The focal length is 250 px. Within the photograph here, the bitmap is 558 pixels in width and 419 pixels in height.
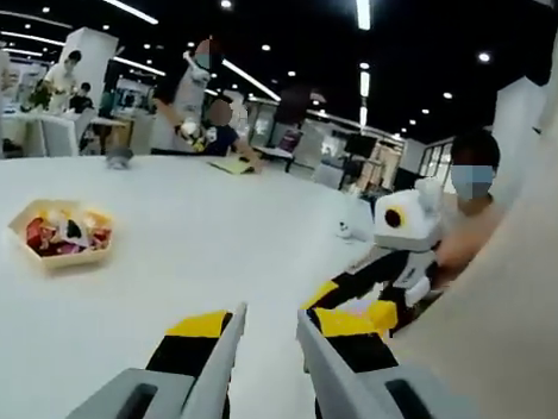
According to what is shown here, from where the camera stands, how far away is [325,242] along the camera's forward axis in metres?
0.73

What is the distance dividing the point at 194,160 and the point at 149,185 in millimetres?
707

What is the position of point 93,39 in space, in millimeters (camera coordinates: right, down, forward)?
(-3770, -3419, 3205)

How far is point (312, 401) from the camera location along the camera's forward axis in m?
0.22

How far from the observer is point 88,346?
0.18 m

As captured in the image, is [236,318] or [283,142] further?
[283,142]

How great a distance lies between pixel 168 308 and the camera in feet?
0.98

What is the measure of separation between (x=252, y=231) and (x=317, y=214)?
42.6 centimetres

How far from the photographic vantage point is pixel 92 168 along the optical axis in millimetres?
706

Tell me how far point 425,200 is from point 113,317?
391mm

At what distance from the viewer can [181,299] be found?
326mm

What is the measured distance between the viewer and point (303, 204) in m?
1.13

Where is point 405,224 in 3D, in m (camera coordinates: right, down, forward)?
(0.141, 0.018, 0.257)

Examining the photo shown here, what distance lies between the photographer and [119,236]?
1.347ft

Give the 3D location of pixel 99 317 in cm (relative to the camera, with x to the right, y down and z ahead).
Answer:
(-21.3, 13.5, 22.7)

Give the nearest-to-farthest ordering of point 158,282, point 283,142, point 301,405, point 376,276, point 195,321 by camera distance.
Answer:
1. point 195,321
2. point 301,405
3. point 376,276
4. point 158,282
5. point 283,142

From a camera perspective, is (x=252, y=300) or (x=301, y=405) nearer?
(x=301, y=405)

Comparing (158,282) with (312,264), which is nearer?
(158,282)

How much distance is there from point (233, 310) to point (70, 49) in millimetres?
5944

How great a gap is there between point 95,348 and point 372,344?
273mm

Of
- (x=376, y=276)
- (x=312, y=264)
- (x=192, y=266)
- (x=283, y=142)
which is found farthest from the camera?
(x=283, y=142)

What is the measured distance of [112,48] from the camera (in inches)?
144.62

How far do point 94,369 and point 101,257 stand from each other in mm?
196
